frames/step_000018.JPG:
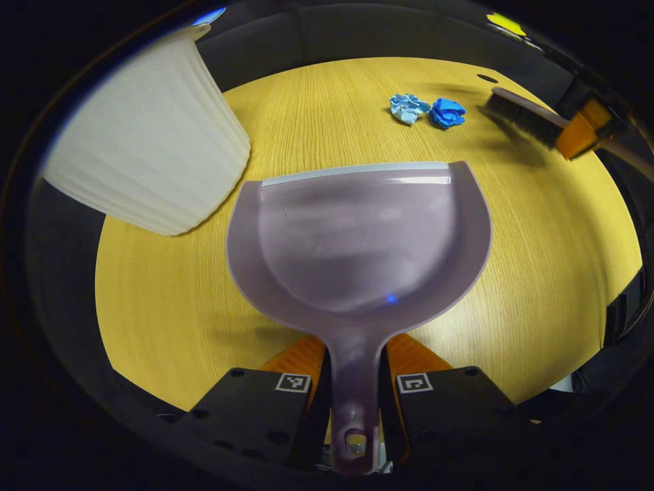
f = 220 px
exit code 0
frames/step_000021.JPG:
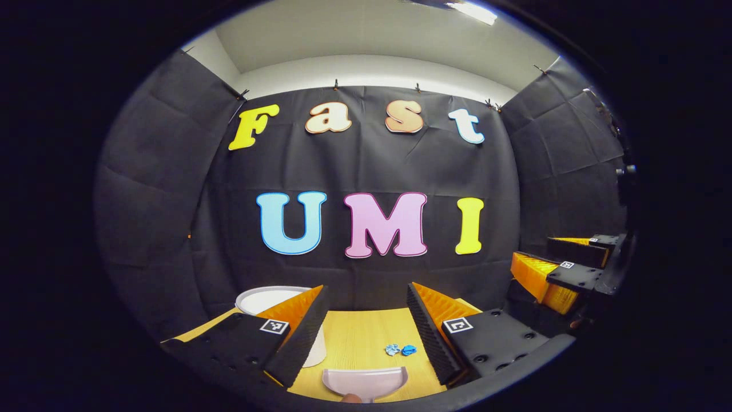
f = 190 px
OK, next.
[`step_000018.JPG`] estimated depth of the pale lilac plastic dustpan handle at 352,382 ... 89 millimeters
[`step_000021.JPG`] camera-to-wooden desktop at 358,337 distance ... 473 millimeters
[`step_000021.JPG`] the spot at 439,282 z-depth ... 697 millimeters
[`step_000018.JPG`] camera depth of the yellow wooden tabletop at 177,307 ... 180 millimeters
